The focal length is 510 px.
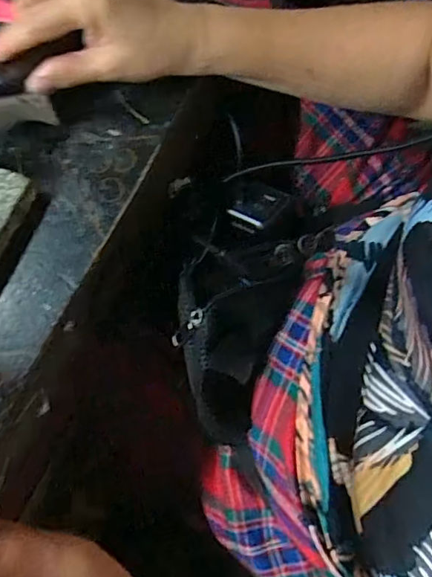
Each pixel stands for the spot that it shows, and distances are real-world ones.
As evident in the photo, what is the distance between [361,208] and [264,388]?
20.7cm

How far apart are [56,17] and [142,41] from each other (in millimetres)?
53

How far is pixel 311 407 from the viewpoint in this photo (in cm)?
34.8

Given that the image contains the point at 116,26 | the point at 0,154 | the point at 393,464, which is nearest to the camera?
the point at 393,464

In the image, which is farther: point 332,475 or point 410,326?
point 332,475

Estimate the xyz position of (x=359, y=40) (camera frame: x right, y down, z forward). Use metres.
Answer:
(0.105, -0.181, 0.360)

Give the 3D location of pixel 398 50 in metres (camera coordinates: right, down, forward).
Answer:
(0.134, -0.176, 0.365)

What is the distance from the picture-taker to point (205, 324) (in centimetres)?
35.9

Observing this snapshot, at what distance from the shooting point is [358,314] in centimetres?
34.2

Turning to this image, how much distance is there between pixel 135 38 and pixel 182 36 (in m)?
0.03

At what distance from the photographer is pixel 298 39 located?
1.151 ft

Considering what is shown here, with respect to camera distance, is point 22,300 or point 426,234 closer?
point 426,234

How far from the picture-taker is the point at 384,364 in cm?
28.2

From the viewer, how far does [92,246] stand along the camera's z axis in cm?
32.4

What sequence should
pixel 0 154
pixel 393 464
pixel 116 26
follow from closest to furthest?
1. pixel 393 464
2. pixel 116 26
3. pixel 0 154

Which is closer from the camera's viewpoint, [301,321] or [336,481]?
[336,481]

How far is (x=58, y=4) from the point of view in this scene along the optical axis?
29.9 cm

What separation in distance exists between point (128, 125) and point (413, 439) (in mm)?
266

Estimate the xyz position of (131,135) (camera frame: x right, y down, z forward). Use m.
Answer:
(-0.060, -0.109, 0.356)

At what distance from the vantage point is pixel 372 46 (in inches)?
14.30

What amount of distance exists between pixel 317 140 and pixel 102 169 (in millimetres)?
232

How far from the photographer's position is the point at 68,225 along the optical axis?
1.079 ft

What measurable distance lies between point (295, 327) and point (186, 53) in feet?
0.68
